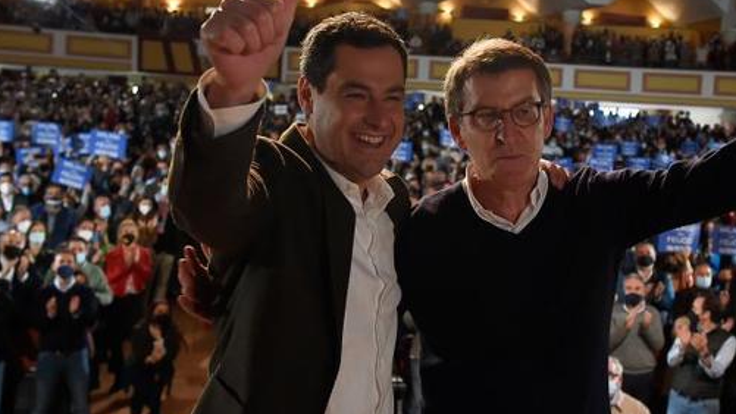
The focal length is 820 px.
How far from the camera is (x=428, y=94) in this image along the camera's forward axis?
78.0ft

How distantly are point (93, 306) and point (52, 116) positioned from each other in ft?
33.9

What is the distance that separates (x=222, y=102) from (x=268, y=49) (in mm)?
118

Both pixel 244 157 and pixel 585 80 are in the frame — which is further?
pixel 585 80

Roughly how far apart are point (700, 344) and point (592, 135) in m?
10.2

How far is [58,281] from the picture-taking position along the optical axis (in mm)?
6799

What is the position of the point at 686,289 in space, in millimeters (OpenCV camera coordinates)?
(2963, 774, 7396)

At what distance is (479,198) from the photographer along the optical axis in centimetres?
196

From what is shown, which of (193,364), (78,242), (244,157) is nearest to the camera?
(244,157)

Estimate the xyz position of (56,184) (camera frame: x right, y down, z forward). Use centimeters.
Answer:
(-374, -28, 1034)

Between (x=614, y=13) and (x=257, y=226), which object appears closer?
(x=257, y=226)

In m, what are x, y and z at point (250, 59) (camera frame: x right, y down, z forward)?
(-0.19, -0.24, 1.35)

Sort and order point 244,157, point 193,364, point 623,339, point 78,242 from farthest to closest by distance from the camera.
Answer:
point 193,364
point 78,242
point 623,339
point 244,157

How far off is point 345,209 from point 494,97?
1.54 feet

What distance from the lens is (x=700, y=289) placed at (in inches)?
270

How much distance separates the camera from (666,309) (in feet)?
24.1

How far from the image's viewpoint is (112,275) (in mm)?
7939

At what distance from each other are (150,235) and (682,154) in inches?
395

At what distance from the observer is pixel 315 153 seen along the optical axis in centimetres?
176

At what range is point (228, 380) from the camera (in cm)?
158

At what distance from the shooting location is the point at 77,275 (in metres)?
6.89

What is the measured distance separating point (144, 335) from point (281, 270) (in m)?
5.85
